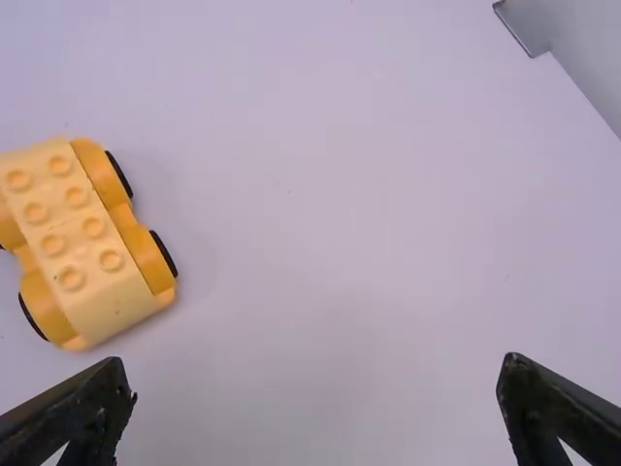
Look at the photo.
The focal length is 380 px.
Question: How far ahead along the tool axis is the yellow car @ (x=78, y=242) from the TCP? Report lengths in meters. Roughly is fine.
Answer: Around 0.07 m to go.

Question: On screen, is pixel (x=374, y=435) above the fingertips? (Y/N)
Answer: N.

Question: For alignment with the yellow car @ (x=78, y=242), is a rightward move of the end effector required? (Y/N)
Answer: N

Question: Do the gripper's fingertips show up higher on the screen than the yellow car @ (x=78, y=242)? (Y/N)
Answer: N.

